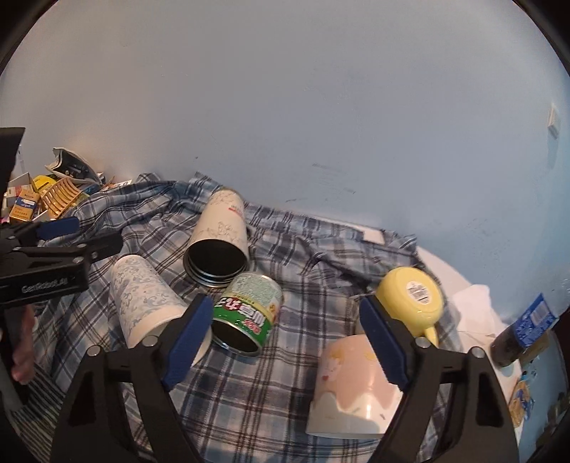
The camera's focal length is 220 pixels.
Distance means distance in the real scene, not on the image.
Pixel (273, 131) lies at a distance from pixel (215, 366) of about 38.2 cm.
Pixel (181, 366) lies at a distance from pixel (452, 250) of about 65.1 cm.
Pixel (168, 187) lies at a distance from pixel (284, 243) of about 27.0 cm.
